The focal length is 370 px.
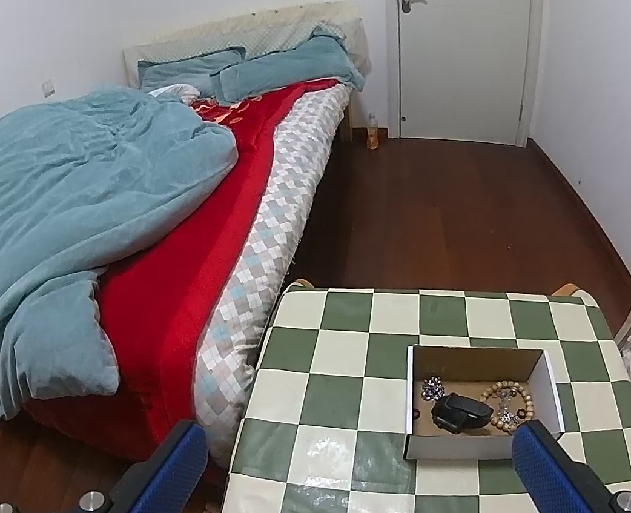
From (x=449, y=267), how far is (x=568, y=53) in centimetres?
142.5

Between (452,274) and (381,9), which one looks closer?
(452,274)

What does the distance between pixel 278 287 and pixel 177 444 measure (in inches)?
24.59

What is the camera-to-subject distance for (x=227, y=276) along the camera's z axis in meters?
0.647

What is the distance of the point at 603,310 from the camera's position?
41.46 inches

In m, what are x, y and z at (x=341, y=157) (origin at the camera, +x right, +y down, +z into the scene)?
(0.147, -0.600, 2.179)

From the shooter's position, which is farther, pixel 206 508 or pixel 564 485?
pixel 206 508

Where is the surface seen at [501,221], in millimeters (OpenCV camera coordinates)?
(823, -180, 1519)

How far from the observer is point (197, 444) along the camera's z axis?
0.103 m

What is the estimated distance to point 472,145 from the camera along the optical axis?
222.6 centimetres

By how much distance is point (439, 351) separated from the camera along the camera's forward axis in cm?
42.8

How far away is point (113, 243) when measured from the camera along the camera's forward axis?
0.626 metres

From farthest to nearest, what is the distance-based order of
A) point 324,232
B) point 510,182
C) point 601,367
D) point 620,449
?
point 510,182 > point 324,232 > point 601,367 > point 620,449

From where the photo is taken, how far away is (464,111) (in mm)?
2145

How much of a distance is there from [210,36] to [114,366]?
7.259 feet

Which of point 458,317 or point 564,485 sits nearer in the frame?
point 564,485

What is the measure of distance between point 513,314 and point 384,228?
1029 millimetres

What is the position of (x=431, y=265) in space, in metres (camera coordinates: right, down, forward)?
(0.426, 0.028, 1.326)

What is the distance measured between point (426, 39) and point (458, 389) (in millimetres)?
2144

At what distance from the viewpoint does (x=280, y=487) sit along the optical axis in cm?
37.4

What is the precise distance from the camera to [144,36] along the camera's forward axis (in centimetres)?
205.5

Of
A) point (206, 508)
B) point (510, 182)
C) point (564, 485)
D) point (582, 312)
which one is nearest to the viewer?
point (564, 485)

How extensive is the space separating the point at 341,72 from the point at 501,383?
1.797 metres
